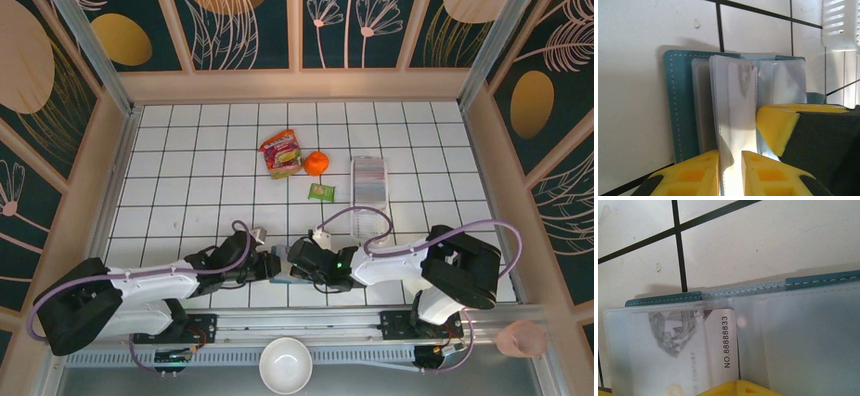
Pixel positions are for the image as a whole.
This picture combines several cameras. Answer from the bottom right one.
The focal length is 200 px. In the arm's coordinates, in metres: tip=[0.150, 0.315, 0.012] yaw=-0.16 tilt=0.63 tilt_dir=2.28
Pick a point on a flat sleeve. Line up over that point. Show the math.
Flat sleeve: at (811, 348)
Going straight down, the gripper lands at: (739, 389)
Gap right in the image: about 0.033 m
Gap up in the image: about 0.024 m
Image right, in the arm's axes = (cos(yaw), sin(yaw)) = (cos(-0.16), sin(-0.16)) = (0.987, -0.159)
Image up, in the arm's axes = (-sin(yaw), cos(yaw)) = (0.159, 0.987)
Move = gap right * image right + gap up * image up = 0.033 * (0.987, -0.159) + 0.024 * (0.159, 0.987) = (0.036, 0.018) m
Goal = tip + move = (0.150, 0.315) + (0.036, 0.018) = (0.186, 0.333) m
Distance to move = sqrt(0.036^2 + 0.018^2) = 0.040 m
Lined up already (within 0.02 m)? 0.040 >= 0.02, so no
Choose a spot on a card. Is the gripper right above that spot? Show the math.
Card: at (714, 343)
Going straight down, the gripper lands at: (739, 389)
Gap right in the image: about -0.008 m
Gap up in the image: about 0.024 m
Image right, in the arm's axes = (cos(yaw), sin(yaw)) = (cos(-0.16), sin(-0.16)) = (0.987, -0.159)
Image up, in the arm's axes = (-sin(yaw), cos(yaw)) = (0.159, 0.987)
Move = gap right * image right + gap up * image up = -0.008 * (0.987, -0.159) + 0.024 * (0.159, 0.987) = (-0.004, 0.025) m
Goal = tip + move = (0.150, 0.315) + (-0.004, 0.025) = (0.146, 0.340) m
Distance to move = sqrt((-0.004)^2 + 0.025^2) = 0.025 m
Lined up (within 0.02 m)? 0.025 >= 0.02, so no
